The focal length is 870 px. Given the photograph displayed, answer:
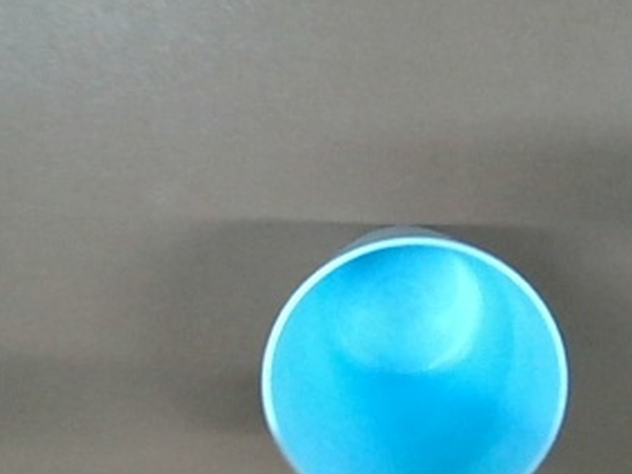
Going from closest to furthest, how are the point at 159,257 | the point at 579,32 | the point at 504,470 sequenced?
the point at 504,470 → the point at 579,32 → the point at 159,257

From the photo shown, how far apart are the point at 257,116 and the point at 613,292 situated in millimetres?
134

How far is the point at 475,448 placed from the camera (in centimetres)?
24.8

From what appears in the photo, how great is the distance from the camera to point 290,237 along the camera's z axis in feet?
0.974

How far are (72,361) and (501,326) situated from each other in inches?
6.00

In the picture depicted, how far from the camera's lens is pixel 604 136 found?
0.284 metres

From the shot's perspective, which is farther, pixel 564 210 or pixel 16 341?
pixel 16 341

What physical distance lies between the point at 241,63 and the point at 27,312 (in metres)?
0.117

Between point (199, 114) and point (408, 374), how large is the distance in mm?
115

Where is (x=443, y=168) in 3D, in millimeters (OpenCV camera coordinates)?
(42, -23, 289)

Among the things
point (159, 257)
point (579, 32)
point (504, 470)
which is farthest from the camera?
point (159, 257)

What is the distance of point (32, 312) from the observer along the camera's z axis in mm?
307

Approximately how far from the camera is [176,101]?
0.291 metres

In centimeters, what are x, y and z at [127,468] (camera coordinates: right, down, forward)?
(-7.0, 8.6, 31.5)

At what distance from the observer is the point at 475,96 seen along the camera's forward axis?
285mm

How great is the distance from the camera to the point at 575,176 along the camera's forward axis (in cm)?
28.7

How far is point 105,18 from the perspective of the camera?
0.288 metres

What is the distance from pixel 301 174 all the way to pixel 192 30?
59mm

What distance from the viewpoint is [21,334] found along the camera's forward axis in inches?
12.16

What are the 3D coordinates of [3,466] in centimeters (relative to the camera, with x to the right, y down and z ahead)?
(-11.7, 8.6, 31.8)

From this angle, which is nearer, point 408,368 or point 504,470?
point 504,470

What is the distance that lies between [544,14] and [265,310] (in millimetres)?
134

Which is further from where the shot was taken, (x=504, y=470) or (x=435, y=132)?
(x=435, y=132)
